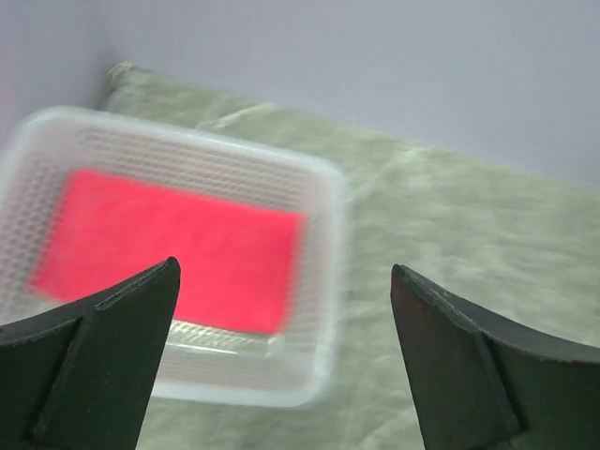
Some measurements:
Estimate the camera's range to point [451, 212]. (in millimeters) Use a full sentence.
The distance between the lens and point [451, 212] is 568 mm.
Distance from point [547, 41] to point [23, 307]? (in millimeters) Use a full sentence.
Measured in 3D, the distance from point [23, 307] to point [547, 41] is 653 mm.
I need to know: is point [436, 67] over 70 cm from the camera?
no
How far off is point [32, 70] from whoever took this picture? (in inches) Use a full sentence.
Along the camera's viewing axis, point [32, 70] is 15.5 in out.
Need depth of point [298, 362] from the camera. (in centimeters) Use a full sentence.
The distance from the camera to point [298, 362] is 38.6 cm.
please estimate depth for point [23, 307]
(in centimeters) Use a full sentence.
Along the camera's viewing axis, point [23, 307] is 38.6 cm out.
